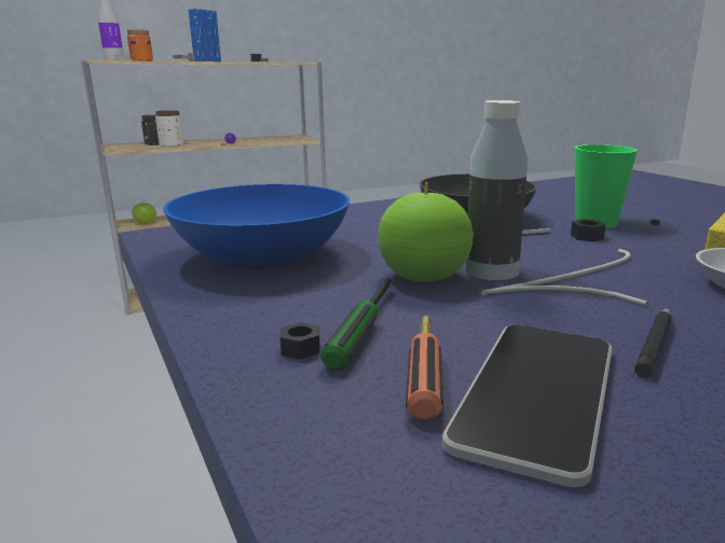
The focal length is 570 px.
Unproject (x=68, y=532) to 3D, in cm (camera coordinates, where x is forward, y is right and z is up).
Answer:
(114.9, -56.3, -50.3)

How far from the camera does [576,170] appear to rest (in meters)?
0.668

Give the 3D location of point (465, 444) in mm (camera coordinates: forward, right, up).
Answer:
(279, 51, -85)

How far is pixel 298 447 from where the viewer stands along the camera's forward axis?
295 millimetres

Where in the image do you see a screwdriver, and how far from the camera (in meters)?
(352,332), 0.379 meters

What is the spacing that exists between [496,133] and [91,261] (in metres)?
2.599

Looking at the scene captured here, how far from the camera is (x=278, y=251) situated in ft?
1.693

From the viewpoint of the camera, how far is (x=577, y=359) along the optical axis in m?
0.354

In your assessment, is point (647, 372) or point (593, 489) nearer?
point (593, 489)

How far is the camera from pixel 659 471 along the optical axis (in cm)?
26.6

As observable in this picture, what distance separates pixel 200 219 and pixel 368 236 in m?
0.180

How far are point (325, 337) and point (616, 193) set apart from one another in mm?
424

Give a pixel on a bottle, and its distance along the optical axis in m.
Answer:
(497,194), 0.485 m

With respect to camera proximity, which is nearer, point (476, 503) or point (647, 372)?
point (476, 503)

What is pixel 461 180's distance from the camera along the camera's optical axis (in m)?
0.768

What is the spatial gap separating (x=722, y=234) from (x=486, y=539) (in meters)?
0.439

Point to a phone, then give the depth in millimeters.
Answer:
(534, 406), 307 millimeters

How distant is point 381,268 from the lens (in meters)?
0.547

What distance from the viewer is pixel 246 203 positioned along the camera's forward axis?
644mm
